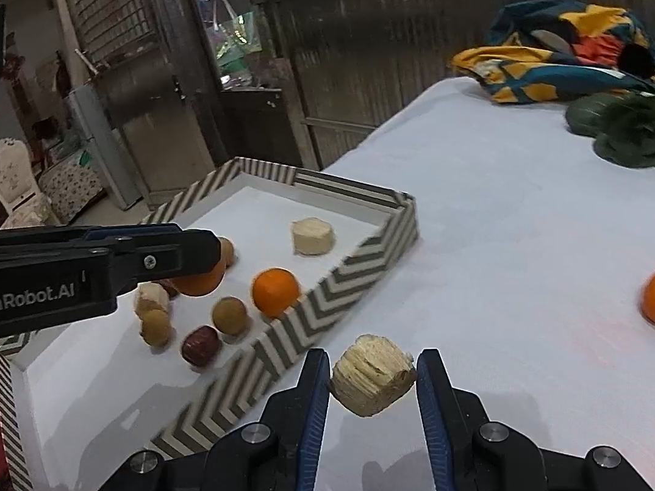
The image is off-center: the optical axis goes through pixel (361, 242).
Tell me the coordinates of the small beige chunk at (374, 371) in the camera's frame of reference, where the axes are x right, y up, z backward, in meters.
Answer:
(0.003, -0.031, -0.108)
